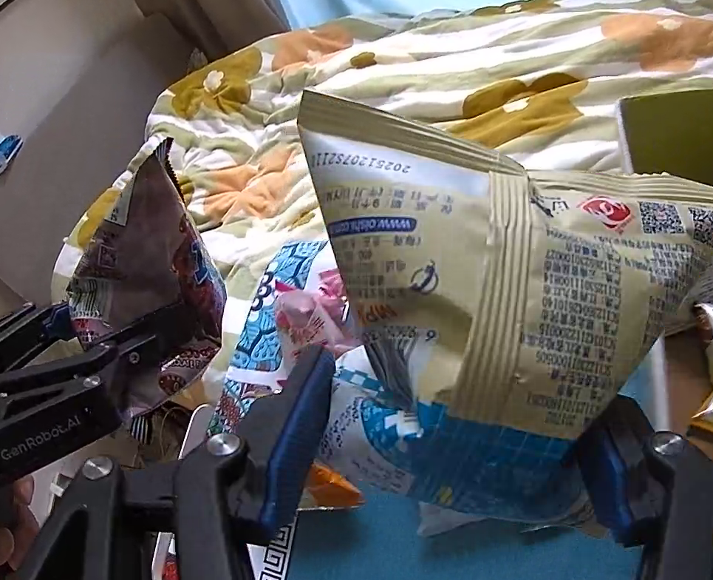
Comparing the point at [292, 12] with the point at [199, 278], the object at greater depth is the point at [292, 12].
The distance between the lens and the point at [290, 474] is 8.4 centimetres.
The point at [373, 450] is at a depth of 10.2 centimetres.
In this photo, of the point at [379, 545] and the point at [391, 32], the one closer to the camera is the point at [379, 545].
